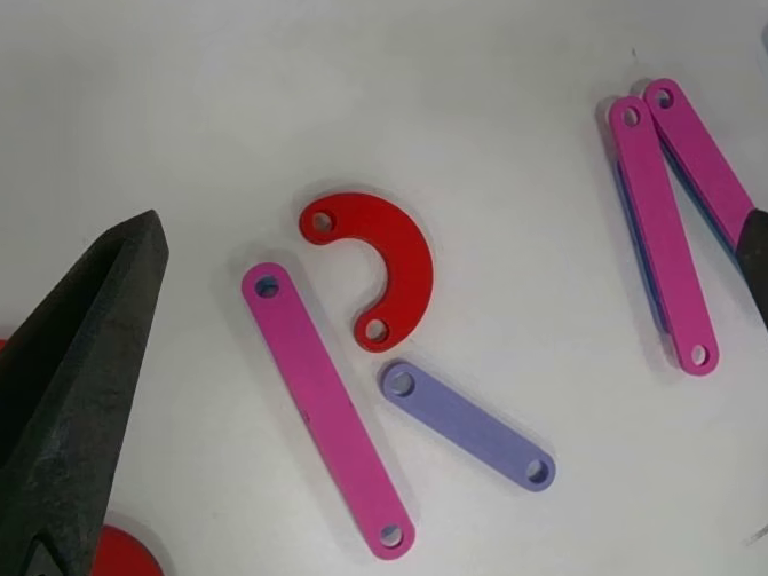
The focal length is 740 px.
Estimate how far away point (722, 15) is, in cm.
36.0
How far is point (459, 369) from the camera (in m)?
0.32
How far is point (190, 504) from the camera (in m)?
0.29
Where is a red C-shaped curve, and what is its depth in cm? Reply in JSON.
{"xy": [354, 215], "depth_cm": 30.9}
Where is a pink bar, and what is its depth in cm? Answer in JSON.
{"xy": [272, 298], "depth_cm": 29.3}
